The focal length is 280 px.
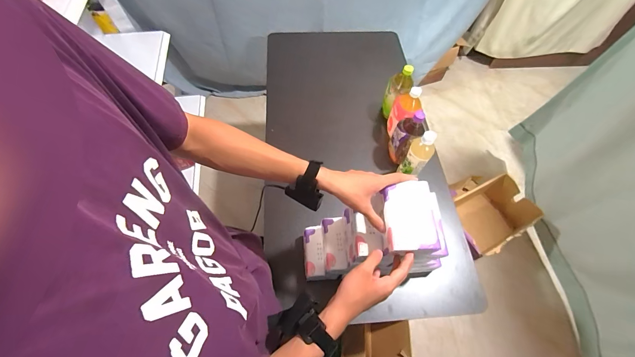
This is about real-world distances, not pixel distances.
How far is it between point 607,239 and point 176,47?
2308 mm

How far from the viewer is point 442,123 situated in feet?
6.467

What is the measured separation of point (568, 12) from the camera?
5.819 ft

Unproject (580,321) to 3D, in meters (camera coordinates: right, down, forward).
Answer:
(1.170, 0.638, 1.253)

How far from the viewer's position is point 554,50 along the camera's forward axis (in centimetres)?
198.2

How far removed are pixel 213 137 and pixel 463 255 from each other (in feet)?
2.380

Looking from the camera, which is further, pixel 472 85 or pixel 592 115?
pixel 472 85

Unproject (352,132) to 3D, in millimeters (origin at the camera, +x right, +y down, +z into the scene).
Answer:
(127, -169, 1034)

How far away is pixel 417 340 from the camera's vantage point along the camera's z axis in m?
1.348

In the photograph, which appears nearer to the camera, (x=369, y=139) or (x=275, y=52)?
(x=369, y=139)

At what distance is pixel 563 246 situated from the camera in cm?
135.0

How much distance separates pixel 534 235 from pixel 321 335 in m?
1.515

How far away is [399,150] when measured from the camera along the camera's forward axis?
86.6cm

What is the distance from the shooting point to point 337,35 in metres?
1.237

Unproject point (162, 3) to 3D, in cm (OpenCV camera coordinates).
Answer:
(-73.6, -83.2, 134.1)

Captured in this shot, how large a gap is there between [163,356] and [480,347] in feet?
4.935

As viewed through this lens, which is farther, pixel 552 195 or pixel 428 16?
pixel 428 16

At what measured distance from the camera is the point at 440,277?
2.501ft

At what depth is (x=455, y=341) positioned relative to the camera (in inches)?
51.57

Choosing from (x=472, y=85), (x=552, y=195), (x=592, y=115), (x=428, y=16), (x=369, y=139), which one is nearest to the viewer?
(x=369, y=139)

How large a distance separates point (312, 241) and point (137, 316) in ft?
1.820

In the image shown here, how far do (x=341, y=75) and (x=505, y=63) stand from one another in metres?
1.697

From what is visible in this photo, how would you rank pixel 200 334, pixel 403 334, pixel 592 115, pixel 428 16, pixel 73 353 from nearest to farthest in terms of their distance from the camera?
pixel 73 353, pixel 200 334, pixel 403 334, pixel 592 115, pixel 428 16
